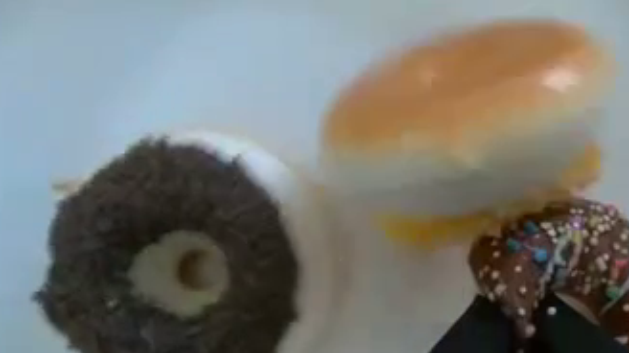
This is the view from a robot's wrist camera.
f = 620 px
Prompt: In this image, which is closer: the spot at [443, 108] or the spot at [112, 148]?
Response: the spot at [443, 108]

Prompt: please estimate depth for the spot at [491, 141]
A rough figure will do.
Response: 93 millimetres

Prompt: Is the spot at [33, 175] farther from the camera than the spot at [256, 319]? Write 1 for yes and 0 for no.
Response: 1

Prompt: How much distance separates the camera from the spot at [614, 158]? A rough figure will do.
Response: 122 millimetres

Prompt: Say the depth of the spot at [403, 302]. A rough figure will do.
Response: 114 millimetres

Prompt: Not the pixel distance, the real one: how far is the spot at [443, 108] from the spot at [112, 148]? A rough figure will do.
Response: 67 millimetres

